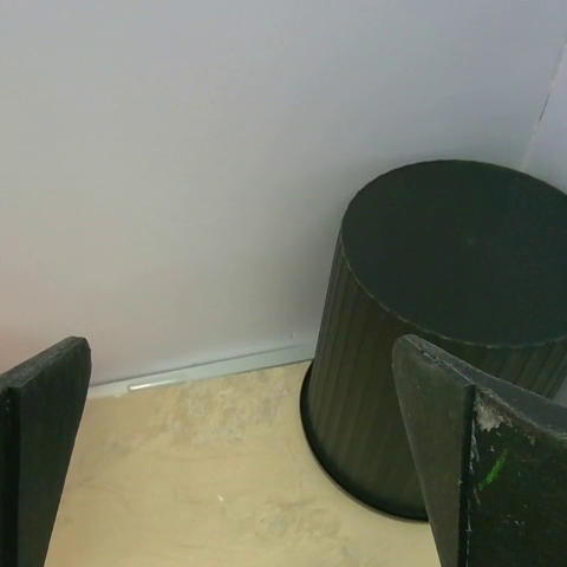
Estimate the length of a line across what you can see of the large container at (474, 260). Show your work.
Real size: about 33.2 cm
Edge pixels: (344, 487), (524, 175)
Size in the image = sqrt((524 - 344)^2 + (487 - 175)^2) = 360 px
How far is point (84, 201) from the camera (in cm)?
41.7
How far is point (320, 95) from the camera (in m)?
0.366
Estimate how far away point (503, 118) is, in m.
0.401
